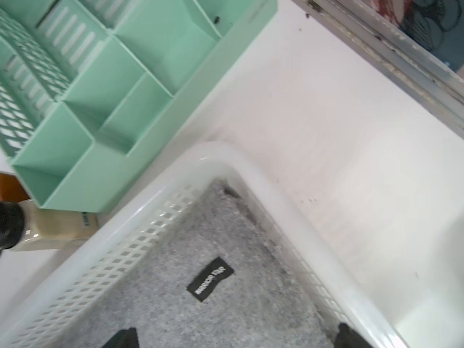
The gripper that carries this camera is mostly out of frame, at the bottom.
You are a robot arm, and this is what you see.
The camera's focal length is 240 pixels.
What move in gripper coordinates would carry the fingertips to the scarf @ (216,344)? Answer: left by 0.016 metres, then down by 0.099 metres, then forward by 0.068 metres
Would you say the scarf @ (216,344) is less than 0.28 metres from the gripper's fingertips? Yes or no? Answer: yes
